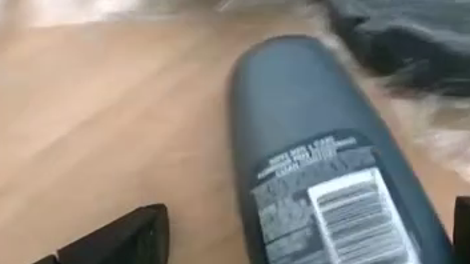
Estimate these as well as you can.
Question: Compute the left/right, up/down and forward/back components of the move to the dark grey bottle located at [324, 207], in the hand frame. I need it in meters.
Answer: right 0.001 meters; up 0.014 meters; back 0.021 meters

